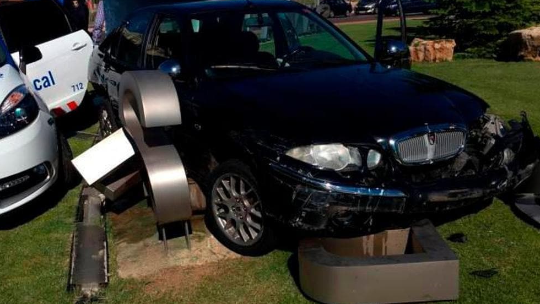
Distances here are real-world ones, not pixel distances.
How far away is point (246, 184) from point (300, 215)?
52cm

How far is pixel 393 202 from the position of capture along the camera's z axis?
293 centimetres

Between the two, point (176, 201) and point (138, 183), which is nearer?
point (176, 201)

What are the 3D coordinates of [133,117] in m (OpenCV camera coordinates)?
(-1.03, -0.26, 4.02)

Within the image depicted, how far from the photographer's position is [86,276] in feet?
10.9

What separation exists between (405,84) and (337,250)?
129 cm

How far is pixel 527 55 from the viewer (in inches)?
449

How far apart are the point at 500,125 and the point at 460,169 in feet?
2.06

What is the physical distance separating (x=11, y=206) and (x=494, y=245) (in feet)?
11.3

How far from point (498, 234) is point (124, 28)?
3.91m

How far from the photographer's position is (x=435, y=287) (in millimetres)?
2891

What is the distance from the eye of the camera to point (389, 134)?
3020 mm

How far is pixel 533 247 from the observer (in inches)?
141

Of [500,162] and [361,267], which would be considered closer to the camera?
[361,267]

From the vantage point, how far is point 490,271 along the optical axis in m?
3.29

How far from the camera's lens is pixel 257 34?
14.3ft

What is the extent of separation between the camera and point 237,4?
4531mm

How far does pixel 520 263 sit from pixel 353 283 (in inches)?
48.8

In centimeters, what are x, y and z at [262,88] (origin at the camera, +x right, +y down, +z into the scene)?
(-5, -42, 358)

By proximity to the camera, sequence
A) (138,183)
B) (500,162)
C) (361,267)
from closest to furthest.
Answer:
(361,267), (500,162), (138,183)

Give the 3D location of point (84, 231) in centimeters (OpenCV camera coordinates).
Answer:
(-137, 58, 393)

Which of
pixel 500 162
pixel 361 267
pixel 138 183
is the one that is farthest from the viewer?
pixel 138 183

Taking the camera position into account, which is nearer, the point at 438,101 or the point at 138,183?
the point at 438,101
